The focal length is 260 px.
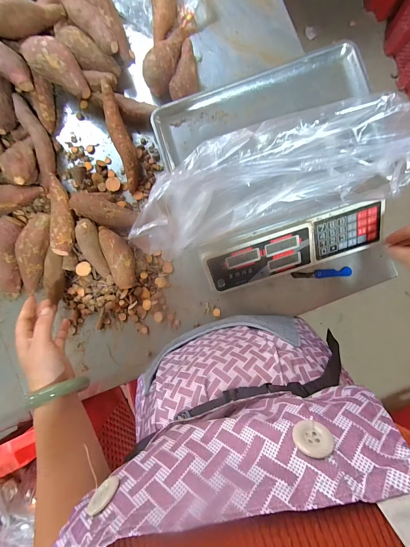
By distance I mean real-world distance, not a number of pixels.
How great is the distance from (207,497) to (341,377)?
291 mm

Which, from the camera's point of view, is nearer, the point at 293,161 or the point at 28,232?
the point at 293,161

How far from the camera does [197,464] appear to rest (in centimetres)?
17.6

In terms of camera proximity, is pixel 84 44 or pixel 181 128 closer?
pixel 181 128

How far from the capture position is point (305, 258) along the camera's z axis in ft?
1.552

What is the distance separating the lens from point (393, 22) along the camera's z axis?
120.8cm

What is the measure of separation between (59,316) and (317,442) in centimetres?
52.1

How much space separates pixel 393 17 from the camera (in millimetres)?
1208

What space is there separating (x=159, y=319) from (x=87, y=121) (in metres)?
0.435

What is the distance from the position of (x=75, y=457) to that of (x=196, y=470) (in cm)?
25.7

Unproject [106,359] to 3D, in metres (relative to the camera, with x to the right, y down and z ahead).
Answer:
(-0.201, 0.176, 0.535)

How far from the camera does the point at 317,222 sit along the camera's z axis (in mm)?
443

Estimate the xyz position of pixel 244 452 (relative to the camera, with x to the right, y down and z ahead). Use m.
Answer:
(0.027, 0.119, 0.175)

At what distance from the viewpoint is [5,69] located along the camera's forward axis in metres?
0.474

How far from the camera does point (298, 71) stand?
40.8 centimetres

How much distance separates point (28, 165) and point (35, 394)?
15.89 inches

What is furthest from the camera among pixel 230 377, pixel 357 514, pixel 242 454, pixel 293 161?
pixel 293 161

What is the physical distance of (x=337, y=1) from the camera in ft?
3.941

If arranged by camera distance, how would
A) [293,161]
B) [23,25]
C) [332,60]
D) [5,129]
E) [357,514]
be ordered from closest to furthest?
[357,514] < [293,161] < [332,60] < [23,25] < [5,129]

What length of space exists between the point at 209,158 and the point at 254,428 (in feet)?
1.118

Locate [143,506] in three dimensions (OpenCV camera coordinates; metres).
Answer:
(-0.037, 0.141, 0.159)

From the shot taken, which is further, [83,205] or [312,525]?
[83,205]

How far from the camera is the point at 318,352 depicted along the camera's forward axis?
15.41 inches
